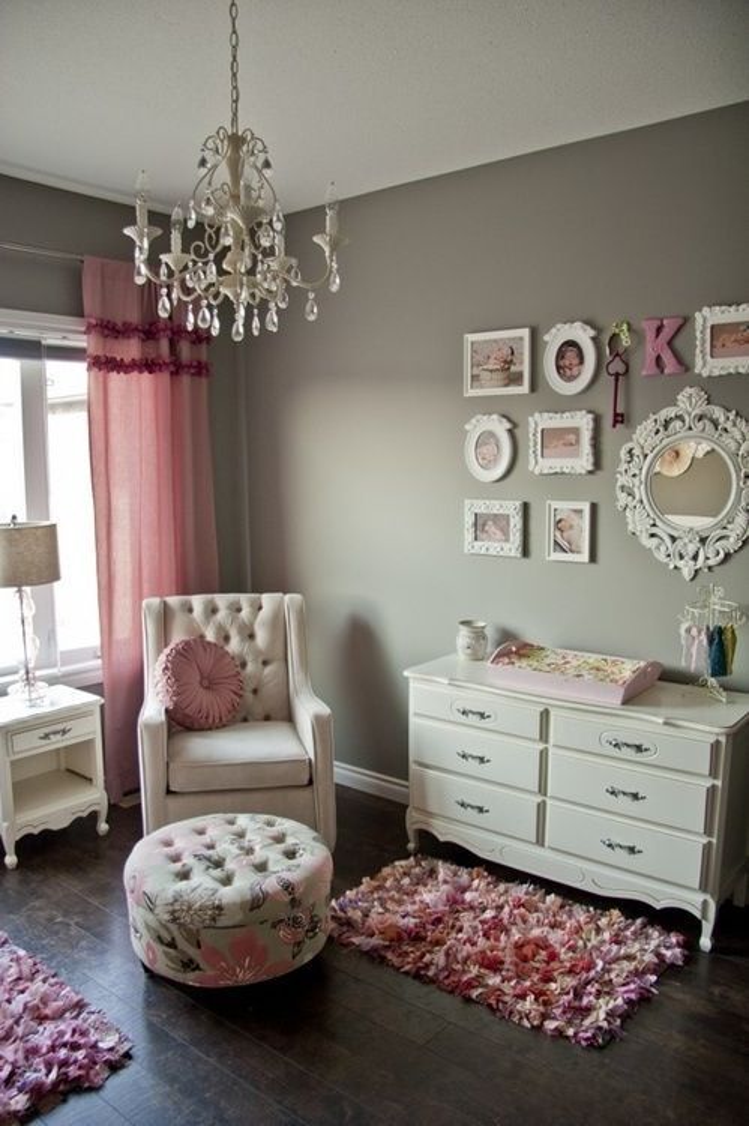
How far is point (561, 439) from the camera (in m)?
3.324
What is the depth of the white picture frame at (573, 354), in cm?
327.0
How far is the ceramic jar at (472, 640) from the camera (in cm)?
347.9
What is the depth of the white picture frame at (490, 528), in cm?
355.3
